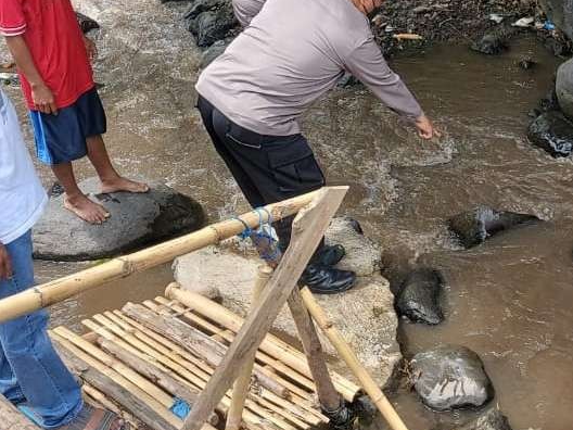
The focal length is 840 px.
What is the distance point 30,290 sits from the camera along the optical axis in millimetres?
2476

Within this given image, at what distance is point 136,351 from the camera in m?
3.99

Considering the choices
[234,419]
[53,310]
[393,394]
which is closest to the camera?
[234,419]

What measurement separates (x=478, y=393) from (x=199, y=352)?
1.33 meters

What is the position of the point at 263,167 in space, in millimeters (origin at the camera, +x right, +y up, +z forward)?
(-111, 227, 4057)

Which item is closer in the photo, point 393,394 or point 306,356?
point 306,356

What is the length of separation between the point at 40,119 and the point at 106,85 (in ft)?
9.07

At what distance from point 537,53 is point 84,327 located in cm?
453

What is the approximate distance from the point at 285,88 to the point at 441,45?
4019 millimetres

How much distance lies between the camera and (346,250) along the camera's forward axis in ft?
16.2

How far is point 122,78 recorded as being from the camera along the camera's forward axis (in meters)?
7.62

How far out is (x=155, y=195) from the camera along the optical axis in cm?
549

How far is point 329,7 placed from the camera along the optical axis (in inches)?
149

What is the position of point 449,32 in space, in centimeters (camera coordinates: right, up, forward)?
(149, 167, 765)

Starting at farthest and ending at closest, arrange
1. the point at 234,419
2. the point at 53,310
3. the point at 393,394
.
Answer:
the point at 53,310 → the point at 393,394 → the point at 234,419

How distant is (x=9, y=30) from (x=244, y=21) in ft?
3.99

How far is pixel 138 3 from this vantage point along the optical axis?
30.0 feet

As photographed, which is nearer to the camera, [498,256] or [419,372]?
[419,372]

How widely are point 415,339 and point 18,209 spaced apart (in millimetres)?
2322

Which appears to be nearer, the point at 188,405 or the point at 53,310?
the point at 188,405

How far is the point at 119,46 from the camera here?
27.0 feet

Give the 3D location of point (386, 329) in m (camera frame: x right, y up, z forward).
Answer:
(0.52, -0.59, 4.38)

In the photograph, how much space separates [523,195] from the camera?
548 centimetres
